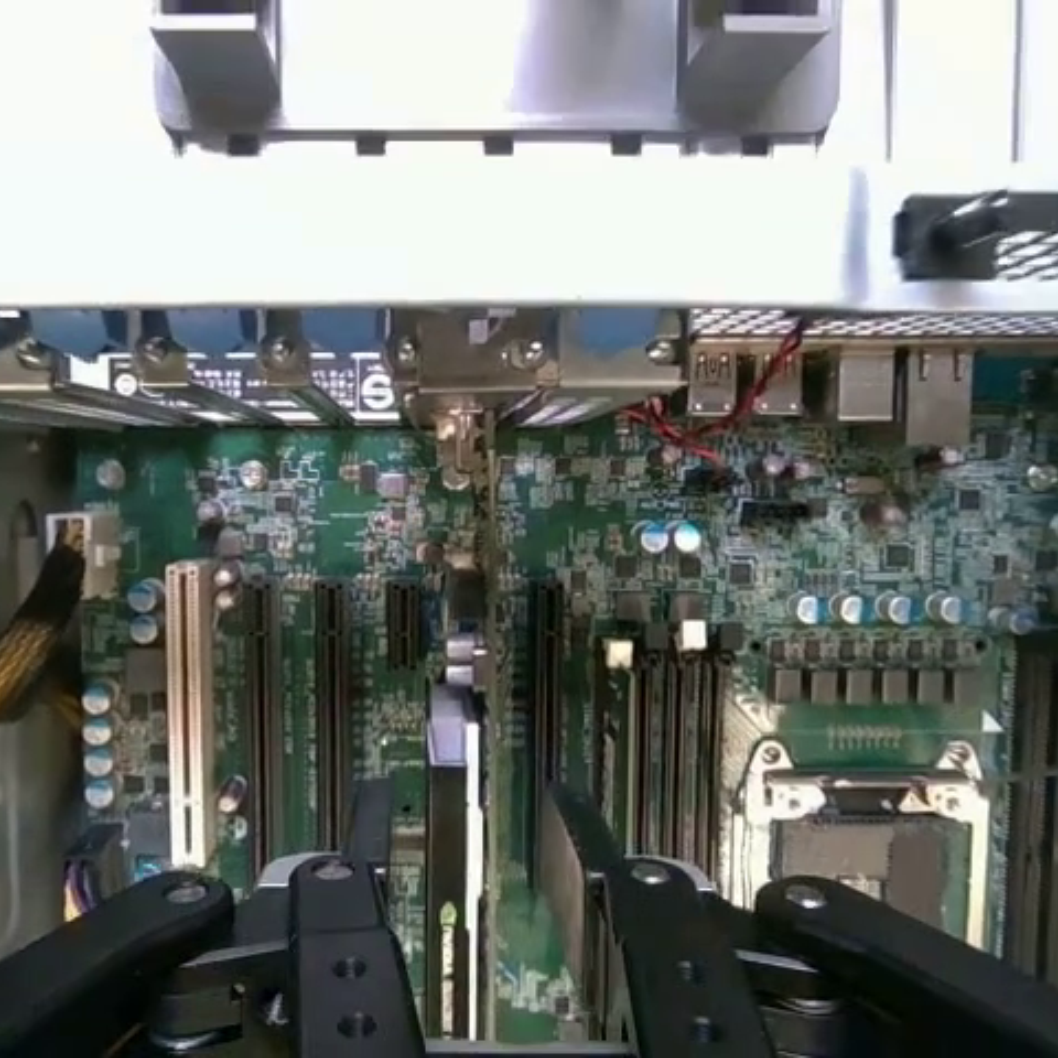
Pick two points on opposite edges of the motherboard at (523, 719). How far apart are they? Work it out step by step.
Physical size ≈ 27.2 cm
Endpoints: (88, 757), (1014, 677)
Size in pixels = √((1014 − 88)² + (757 − 677)²) = 929 px
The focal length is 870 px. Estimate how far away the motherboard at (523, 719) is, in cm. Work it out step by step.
Distance = focal length × physical size / size in pixels = 870 × 27.2 / 929 = 25.5 cm
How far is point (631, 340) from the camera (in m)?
0.131
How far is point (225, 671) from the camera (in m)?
0.254
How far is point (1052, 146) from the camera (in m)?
0.263
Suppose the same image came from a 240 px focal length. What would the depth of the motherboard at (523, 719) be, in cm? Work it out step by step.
Distance = focal length × physical size / size in pixels = 240 × 27.2 / 929 = 7.0 cm
